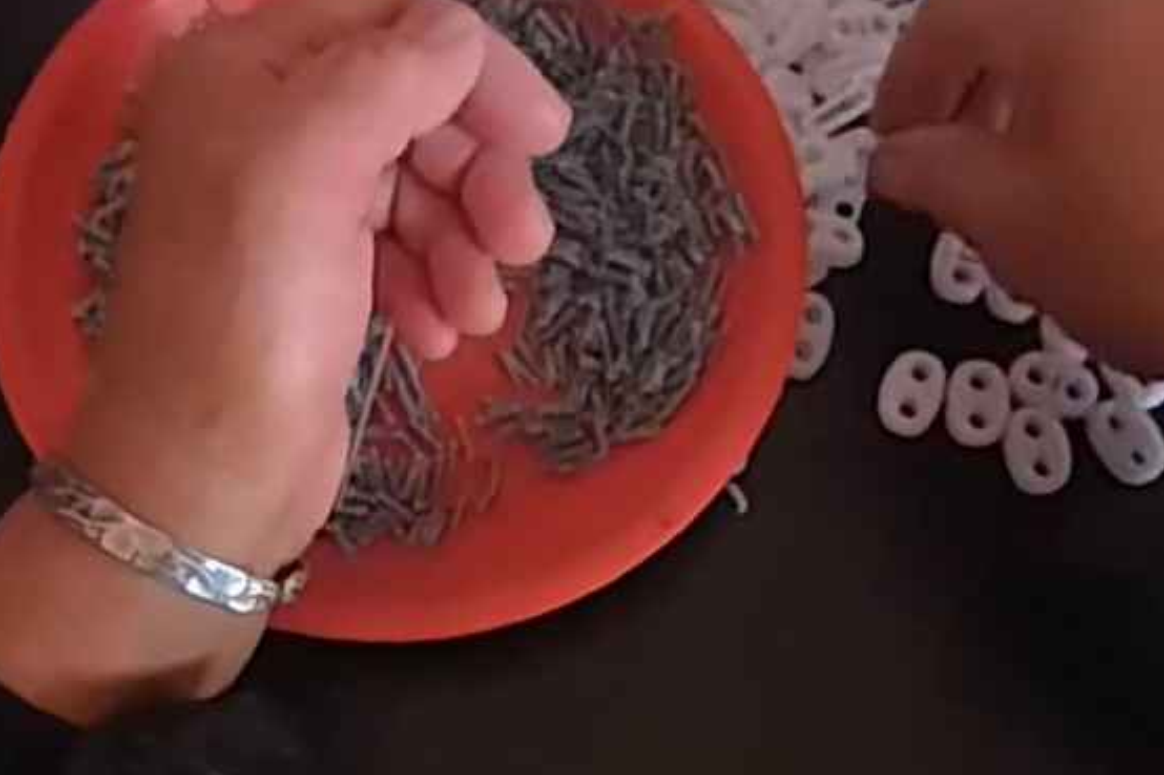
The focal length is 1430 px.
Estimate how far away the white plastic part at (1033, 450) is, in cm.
35.7
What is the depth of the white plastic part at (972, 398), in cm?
36.0
